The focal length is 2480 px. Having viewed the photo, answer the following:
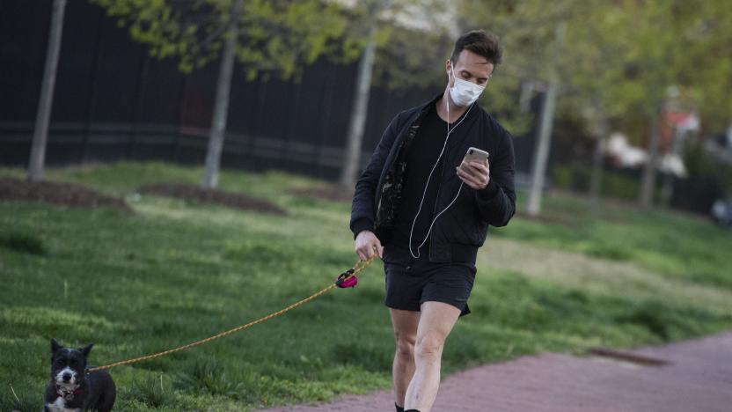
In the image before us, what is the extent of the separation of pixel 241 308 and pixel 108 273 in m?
1.38

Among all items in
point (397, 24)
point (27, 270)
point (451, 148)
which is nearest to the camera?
point (451, 148)

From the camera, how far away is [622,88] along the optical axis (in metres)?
72.5

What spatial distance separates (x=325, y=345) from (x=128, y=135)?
23593 millimetres

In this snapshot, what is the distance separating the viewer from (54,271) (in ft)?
65.3

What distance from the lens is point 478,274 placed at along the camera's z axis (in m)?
31.5

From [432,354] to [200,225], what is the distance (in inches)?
728

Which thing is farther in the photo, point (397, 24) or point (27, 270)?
point (397, 24)

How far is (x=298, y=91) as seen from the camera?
53907mm

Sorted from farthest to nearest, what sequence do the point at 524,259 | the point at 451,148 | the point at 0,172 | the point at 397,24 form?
the point at 397,24, the point at 524,259, the point at 0,172, the point at 451,148

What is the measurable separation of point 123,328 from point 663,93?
6019 cm

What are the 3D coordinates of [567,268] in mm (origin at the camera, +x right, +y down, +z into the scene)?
(3172, 993, 39160)

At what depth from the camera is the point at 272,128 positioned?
5303 cm

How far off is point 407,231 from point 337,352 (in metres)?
6.59

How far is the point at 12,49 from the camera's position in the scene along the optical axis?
31.5 meters

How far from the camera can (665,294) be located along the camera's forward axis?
37.7 m

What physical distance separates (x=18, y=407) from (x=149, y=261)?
448 inches

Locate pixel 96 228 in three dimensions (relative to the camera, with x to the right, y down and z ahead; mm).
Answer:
(-2736, 228, 25176)

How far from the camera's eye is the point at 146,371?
1467 centimetres

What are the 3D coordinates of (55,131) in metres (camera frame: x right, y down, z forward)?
(-4.48, -1.08, 35.89)

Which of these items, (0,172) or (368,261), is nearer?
(368,261)

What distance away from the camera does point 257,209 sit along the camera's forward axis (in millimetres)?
36478

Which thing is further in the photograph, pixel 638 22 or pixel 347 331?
pixel 638 22
